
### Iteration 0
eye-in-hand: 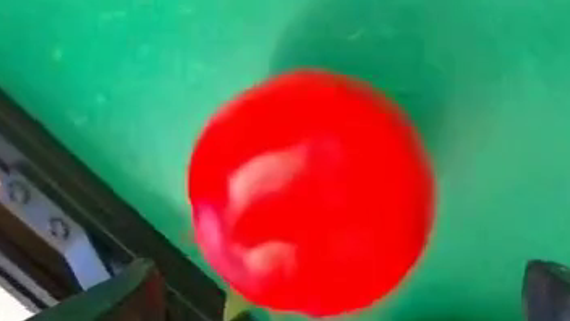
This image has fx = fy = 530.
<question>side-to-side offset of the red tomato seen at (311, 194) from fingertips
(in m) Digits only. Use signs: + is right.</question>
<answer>-0.007</answer>

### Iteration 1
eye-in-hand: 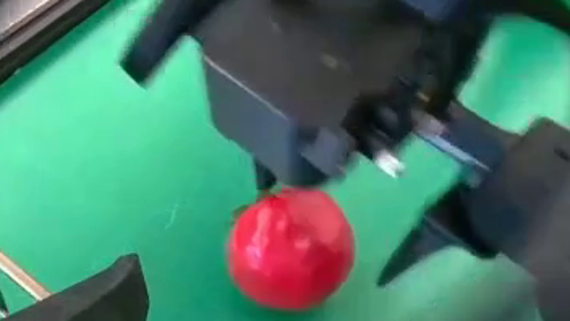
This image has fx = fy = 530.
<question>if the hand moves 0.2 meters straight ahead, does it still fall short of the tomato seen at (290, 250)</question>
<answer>no</answer>
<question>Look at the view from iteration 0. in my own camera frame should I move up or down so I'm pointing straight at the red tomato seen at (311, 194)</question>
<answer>up</answer>
